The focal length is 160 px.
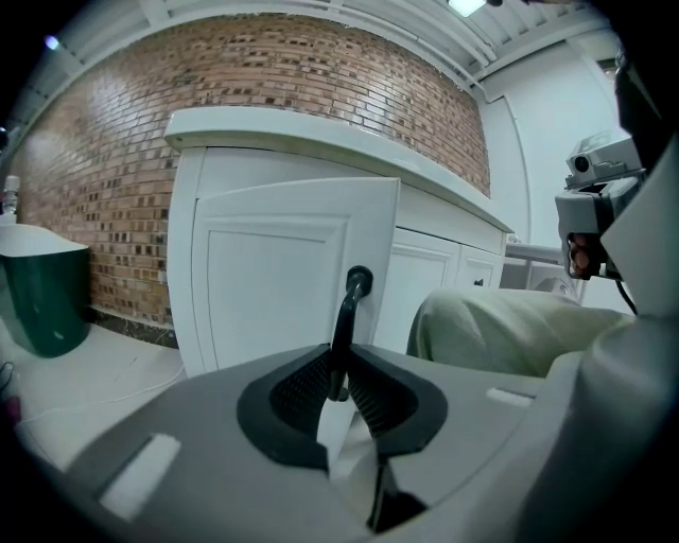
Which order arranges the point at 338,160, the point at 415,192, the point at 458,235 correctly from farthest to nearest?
the point at 458,235, the point at 415,192, the point at 338,160

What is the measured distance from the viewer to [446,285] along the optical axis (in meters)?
0.38

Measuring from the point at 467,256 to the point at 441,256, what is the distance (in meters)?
0.12

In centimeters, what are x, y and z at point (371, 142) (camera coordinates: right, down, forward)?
(5.1, -20.7, 22.1)

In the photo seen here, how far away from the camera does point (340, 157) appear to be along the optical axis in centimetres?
23.6

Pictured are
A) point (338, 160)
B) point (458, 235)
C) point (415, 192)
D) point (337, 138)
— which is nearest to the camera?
point (337, 138)

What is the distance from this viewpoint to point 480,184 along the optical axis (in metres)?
1.04

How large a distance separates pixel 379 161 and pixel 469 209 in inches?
11.92

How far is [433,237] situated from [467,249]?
151 mm

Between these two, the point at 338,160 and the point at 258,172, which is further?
the point at 338,160

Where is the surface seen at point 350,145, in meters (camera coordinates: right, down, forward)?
(0.015, -0.191, 0.213)

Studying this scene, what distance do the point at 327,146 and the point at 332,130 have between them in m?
0.03

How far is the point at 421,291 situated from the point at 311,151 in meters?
0.37

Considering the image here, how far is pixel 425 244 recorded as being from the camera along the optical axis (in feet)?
1.10

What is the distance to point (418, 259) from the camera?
1.109ft

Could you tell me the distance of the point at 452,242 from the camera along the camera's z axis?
361 mm

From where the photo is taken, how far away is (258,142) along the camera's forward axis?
0.19 meters

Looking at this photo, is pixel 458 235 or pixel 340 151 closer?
pixel 340 151

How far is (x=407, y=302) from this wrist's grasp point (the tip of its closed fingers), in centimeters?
28.2

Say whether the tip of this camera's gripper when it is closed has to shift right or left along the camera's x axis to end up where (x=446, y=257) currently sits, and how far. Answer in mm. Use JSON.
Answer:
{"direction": "right", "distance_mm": 258}

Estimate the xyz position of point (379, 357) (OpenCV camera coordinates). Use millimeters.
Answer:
(22, 52, 85)

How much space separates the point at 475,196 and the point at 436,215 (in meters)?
0.13

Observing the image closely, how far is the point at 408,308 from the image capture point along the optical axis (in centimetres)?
35.3

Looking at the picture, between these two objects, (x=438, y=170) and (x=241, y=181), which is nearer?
(x=241, y=181)

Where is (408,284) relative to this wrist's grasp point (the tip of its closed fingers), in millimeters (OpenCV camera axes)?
(145, -17, 232)

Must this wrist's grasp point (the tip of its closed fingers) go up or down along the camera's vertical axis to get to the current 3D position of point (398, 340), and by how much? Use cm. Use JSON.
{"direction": "down", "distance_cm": 12.5}

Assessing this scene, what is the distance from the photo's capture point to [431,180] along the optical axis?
0.27 meters
